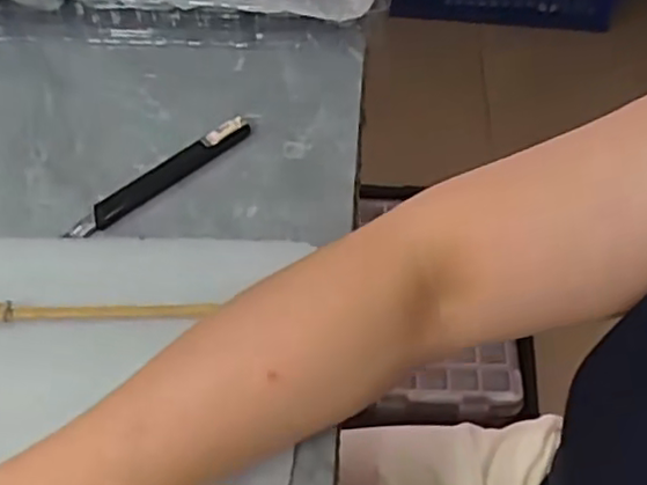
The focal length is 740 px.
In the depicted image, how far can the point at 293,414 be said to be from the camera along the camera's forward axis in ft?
1.003

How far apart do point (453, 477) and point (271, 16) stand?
365 mm

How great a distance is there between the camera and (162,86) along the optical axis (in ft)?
1.803

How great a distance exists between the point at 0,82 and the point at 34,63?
0.102 feet

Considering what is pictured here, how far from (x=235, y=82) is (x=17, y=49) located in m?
0.173

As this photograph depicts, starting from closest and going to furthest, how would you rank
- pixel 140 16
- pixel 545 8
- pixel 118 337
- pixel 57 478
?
1. pixel 57 478
2. pixel 118 337
3. pixel 140 16
4. pixel 545 8

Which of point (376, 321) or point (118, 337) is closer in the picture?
point (376, 321)

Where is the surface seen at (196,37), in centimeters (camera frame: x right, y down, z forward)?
(-9.9, -15.9, 57.7)

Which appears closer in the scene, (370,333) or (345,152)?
(370,333)

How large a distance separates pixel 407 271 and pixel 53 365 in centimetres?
21.3

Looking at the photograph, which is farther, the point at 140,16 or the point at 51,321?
the point at 140,16

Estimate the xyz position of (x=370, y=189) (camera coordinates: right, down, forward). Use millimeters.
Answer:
(89, -100, 1398)

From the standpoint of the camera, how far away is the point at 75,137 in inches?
20.30

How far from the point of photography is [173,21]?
57.7 centimetres

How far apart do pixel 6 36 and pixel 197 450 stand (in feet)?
1.381

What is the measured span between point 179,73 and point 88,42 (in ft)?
0.270

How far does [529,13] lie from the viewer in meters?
2.048

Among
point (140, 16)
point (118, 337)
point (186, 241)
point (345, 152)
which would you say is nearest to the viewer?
point (118, 337)

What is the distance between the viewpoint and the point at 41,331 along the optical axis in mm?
412

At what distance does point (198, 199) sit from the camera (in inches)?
18.63

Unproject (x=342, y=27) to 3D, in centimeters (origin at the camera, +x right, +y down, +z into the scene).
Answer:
(1.4, -16.6, 57.2)

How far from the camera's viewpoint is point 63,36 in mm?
582

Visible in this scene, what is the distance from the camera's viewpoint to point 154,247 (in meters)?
0.455
